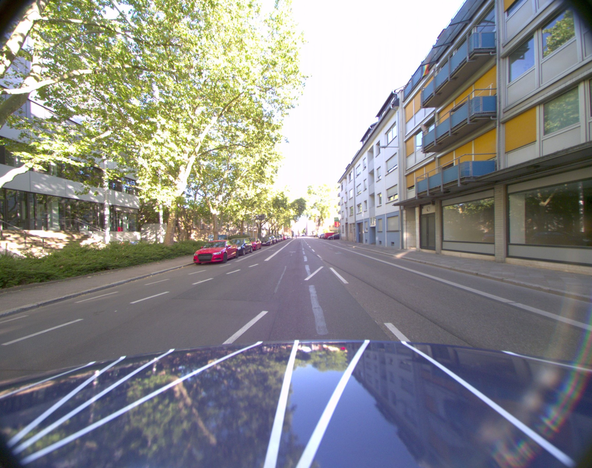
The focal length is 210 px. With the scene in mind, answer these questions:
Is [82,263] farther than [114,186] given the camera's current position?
No

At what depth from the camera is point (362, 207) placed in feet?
94.6

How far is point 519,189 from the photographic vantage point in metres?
8.27

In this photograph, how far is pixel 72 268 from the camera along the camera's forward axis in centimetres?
826

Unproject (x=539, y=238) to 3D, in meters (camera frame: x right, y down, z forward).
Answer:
(14.82, 0.12, 12.73)

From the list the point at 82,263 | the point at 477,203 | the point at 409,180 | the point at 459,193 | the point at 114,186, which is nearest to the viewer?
the point at 82,263

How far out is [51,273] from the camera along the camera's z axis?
7791 millimetres

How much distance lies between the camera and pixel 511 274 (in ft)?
24.3

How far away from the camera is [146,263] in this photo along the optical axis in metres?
11.8

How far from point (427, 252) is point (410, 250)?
227cm

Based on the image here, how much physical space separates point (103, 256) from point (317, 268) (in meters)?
10.6

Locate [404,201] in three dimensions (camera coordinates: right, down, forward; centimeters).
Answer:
(881, -286, 1711)

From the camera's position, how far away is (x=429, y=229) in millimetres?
14177

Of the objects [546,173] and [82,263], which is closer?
[546,173]

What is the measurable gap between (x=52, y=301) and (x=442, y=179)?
15.6m

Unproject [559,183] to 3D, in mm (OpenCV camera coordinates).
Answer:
(8835, -1777, 7005)

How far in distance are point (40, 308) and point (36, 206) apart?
19.5 m

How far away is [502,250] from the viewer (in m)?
8.91

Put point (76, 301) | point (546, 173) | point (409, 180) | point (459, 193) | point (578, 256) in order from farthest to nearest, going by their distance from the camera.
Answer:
point (409, 180) → point (459, 193) → point (546, 173) → point (578, 256) → point (76, 301)

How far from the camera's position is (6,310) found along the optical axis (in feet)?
17.1

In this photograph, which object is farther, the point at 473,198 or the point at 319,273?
the point at 473,198

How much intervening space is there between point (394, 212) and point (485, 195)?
30.3ft

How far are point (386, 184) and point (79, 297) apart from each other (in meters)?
22.2
